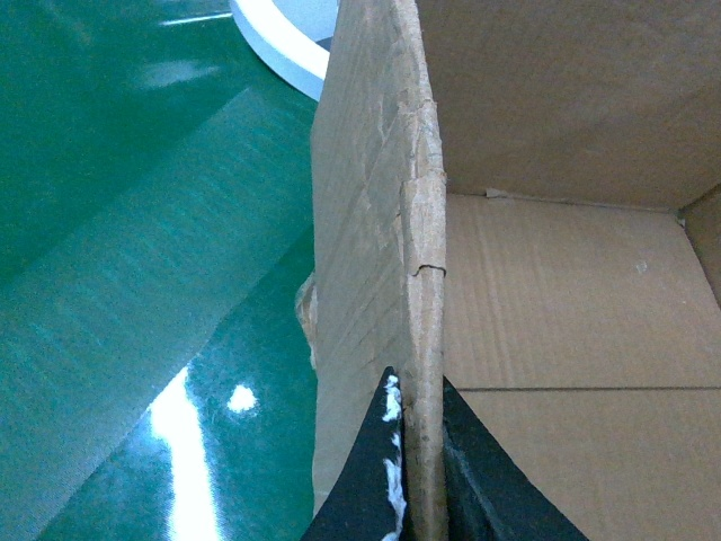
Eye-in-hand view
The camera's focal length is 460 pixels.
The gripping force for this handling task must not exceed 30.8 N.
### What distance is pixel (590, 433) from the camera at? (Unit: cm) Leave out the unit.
28.9

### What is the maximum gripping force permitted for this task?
The maximum permitted gripping force is 30.8 N.

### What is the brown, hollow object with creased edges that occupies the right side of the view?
An open cardboard box

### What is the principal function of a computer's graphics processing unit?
A graphics processing unit primarily performs the parallel calculations required to render images.

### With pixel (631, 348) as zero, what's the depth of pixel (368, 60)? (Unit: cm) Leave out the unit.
-18.3

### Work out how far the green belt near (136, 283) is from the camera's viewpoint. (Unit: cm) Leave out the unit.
33.1

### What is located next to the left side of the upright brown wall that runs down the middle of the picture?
A glossy green surface is located next to the left side of the brown wall.

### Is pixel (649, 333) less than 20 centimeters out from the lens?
no

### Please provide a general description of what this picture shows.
The picture shows a close view of an open cardboard box beside a shiny green surface, with black gripper tips at the bottom and part of a white curved object at the top.

